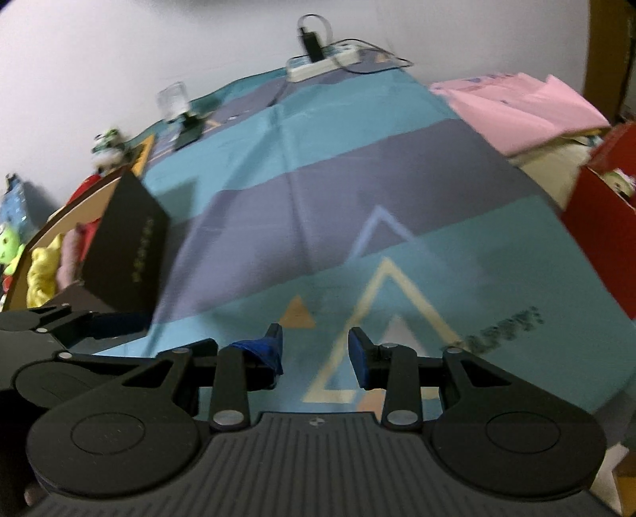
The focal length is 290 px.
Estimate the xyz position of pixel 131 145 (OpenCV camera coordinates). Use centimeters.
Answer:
(-51.5, -31.0, 65.2)

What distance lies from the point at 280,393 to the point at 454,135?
0.354 metres

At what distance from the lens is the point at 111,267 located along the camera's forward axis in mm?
252

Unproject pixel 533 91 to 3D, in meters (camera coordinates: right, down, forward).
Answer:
(0.492, -0.385, 0.464)

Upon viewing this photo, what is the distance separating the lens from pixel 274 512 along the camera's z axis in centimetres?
3.3

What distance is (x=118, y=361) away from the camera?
9.8cm

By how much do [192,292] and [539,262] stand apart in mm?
346

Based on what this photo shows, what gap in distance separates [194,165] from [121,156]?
13.60 inches

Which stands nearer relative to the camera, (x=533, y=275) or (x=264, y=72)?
(x=533, y=275)

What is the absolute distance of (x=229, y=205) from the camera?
0.365 metres

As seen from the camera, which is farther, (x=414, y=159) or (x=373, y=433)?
(x=414, y=159)

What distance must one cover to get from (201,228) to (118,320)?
0.184m

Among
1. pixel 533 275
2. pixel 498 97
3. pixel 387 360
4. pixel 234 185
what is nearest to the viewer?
pixel 387 360

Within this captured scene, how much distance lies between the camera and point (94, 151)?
1.905 feet

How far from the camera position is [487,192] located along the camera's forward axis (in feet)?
0.872

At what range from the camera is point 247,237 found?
12.79 inches

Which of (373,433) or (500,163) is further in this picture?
(500,163)

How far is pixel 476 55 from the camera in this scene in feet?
2.042

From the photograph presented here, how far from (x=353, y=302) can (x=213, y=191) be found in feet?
0.908

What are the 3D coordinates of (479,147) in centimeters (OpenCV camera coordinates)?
(19.5, -13.6, 30.6)

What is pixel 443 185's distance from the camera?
0.288m

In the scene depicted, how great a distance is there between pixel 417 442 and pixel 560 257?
0.253m

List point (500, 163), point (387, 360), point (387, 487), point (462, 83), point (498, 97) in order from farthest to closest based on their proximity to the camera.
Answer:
point (462, 83) > point (498, 97) > point (500, 163) > point (387, 360) > point (387, 487)
